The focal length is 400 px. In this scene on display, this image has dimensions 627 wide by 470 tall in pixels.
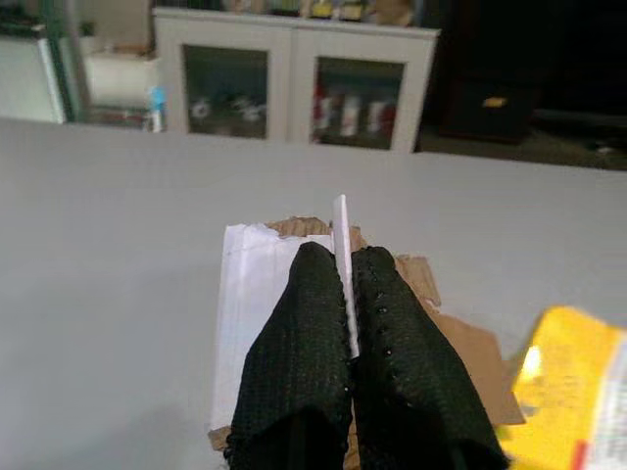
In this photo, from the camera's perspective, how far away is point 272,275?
5.27 inches

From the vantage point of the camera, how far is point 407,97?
3.570ft

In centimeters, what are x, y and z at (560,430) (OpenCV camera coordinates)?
(11.6, 9.2, 18.6)

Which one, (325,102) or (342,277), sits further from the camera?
(325,102)

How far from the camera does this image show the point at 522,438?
0.18 meters

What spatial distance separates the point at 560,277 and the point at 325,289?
0.35m

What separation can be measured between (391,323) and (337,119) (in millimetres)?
1086

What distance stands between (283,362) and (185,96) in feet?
3.66

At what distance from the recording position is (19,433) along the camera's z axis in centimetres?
18.8

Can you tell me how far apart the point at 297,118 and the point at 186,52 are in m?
0.32

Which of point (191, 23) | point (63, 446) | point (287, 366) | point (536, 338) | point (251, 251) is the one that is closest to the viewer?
point (287, 366)

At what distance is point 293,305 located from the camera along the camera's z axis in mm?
72

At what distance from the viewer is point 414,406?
58mm

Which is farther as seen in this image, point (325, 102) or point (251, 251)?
point (325, 102)

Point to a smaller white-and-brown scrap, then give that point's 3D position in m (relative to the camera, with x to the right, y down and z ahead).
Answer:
(258, 293), at (-0.018, 0.020, 0.130)

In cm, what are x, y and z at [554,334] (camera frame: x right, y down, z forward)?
(14.0, 5.9, 23.1)

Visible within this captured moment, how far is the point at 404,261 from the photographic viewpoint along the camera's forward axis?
19.6 cm

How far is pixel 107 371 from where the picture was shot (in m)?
0.22
